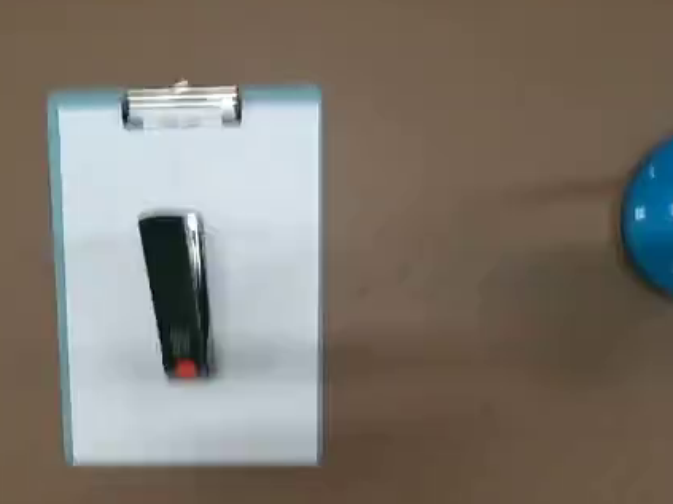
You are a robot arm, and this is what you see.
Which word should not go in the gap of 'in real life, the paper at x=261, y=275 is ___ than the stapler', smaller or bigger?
Smaller
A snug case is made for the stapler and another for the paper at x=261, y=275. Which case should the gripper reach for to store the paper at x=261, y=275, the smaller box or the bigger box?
The bigger box
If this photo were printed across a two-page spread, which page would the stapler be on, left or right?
Left
